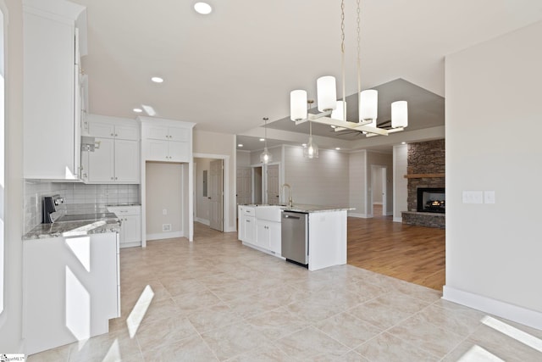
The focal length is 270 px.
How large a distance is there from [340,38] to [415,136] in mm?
6280

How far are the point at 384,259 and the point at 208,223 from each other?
5424 millimetres

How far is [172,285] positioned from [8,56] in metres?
2.66

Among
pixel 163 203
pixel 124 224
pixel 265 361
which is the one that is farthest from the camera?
pixel 163 203

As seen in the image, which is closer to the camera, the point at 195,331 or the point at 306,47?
the point at 195,331

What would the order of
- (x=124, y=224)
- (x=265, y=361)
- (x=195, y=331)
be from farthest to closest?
(x=124, y=224), (x=195, y=331), (x=265, y=361)

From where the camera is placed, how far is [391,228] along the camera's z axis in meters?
7.57

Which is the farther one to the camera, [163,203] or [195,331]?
[163,203]

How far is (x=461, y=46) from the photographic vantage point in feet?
8.90

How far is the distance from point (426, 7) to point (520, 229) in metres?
2.06

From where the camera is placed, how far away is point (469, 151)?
2.74m

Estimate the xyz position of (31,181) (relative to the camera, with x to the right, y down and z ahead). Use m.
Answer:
(-2.12, 0.01, 2.43)

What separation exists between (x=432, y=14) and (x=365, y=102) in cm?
89

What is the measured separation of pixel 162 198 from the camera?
248 inches

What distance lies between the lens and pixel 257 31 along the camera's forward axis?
98.6 inches

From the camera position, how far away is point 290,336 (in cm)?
218

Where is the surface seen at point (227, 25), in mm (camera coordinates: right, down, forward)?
(-382, -1365, 2396)

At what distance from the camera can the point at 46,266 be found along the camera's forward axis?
204 cm

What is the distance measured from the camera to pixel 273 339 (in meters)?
2.15

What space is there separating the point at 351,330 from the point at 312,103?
3.32 m

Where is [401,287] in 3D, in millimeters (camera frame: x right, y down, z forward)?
(1527, 1246, 3193)

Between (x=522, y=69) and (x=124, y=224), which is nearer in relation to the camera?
(x=522, y=69)

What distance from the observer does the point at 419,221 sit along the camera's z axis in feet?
26.3
